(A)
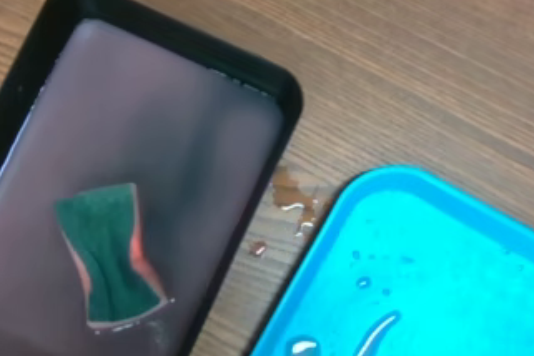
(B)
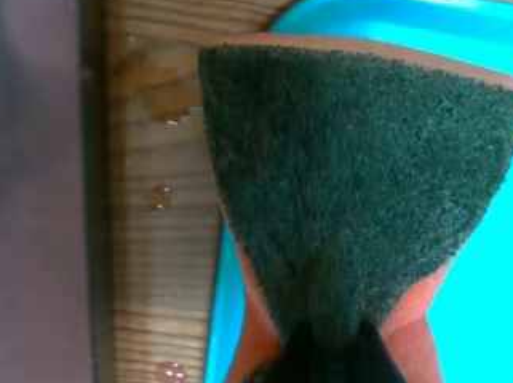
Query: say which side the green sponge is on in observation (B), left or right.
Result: right
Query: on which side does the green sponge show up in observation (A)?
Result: left
